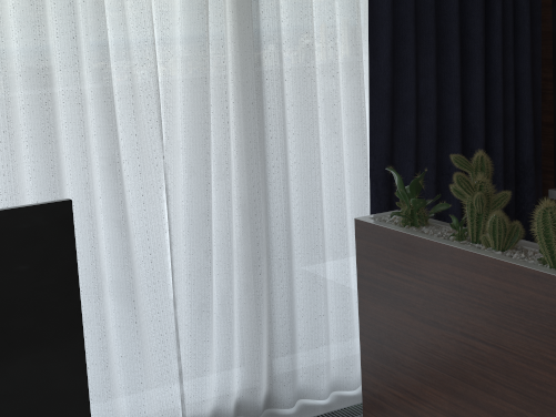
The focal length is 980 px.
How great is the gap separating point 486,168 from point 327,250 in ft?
4.50

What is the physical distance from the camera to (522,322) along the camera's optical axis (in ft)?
8.79

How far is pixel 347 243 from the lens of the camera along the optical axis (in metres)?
4.18

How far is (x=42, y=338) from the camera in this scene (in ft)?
7.10

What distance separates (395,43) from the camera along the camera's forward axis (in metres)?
4.13

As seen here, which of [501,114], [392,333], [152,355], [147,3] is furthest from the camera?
[501,114]

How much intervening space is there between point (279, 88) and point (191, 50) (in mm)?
411

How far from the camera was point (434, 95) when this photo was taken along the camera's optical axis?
4210 millimetres

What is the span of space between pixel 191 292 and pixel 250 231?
34 cm

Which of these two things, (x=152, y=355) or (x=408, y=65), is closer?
(x=152, y=355)

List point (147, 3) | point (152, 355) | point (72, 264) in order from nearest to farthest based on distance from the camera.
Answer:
point (72, 264) < point (147, 3) < point (152, 355)

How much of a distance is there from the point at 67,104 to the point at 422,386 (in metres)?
1.57

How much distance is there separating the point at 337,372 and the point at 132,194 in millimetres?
1263

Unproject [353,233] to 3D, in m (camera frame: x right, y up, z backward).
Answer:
(0.32, -0.10, -4.23)

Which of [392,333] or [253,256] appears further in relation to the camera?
[253,256]

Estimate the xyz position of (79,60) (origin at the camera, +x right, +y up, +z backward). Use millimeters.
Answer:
(-711, 530, -3450)

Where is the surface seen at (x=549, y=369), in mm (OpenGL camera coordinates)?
(700, -415, -2618)

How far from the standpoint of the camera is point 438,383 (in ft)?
9.96

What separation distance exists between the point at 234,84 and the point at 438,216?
1.17 meters

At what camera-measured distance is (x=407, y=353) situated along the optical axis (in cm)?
315

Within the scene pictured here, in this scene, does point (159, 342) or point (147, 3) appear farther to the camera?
point (159, 342)

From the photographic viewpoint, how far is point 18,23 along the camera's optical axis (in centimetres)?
337

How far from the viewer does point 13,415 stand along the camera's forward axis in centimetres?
216
